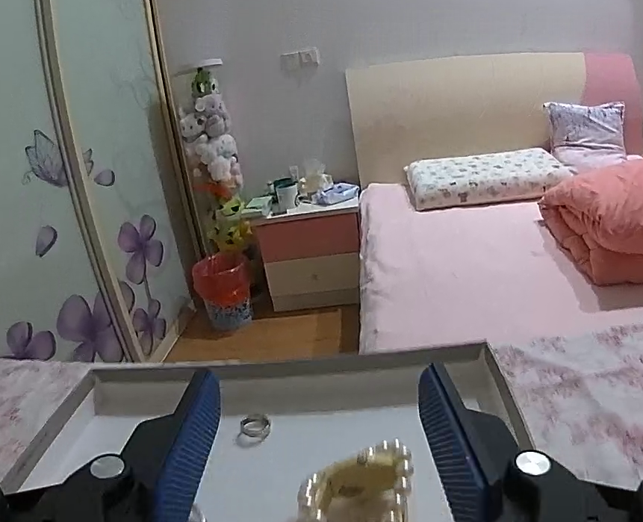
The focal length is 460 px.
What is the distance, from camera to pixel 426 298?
1.11 m

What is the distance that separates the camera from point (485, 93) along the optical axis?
1921 millimetres

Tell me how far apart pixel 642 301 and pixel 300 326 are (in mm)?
1376

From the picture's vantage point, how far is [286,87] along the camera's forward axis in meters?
2.08

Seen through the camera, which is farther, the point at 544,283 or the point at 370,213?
the point at 370,213

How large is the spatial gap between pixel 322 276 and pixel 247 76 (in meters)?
1.02

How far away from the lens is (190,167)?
6.911 feet

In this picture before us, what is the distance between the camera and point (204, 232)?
2.29 metres

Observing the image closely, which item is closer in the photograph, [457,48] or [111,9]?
[111,9]

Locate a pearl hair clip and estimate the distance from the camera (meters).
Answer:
[359, 507], 0.230 meters

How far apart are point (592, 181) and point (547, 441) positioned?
107.5 cm

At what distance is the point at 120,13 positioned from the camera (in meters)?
1.69

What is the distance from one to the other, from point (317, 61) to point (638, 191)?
1.54 metres

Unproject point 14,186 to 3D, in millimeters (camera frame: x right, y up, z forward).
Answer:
(-902, 219, 1128)

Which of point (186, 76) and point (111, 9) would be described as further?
point (186, 76)

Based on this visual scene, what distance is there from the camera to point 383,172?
2096 millimetres

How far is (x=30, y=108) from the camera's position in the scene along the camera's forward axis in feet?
3.90

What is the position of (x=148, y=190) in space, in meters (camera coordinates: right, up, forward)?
(-0.761, 0.312, 1.916)
